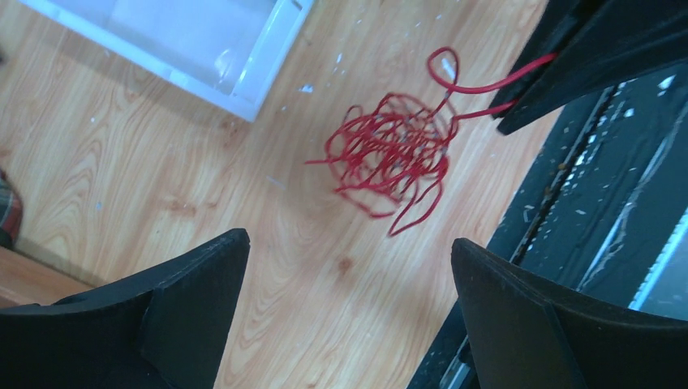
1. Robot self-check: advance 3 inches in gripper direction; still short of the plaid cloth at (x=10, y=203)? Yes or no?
Yes.
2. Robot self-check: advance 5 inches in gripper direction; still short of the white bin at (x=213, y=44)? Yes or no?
Yes.
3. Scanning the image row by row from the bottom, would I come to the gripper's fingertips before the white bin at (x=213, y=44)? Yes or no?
Yes.
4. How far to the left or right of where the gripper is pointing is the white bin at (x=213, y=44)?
Left by 13.2 centimeters.
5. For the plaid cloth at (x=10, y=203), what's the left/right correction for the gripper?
Left by 32.4 centimeters.
